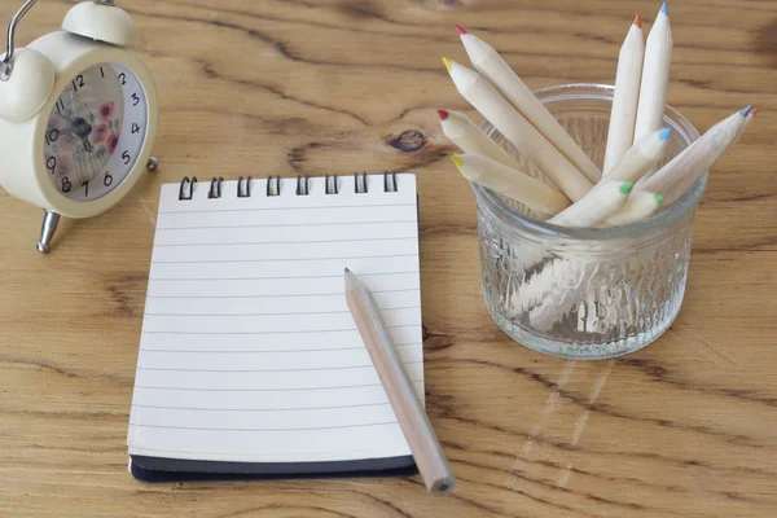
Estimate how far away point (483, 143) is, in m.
0.58
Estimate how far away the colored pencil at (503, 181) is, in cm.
57.8
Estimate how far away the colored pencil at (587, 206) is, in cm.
56.7
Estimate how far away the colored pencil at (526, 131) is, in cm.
58.9
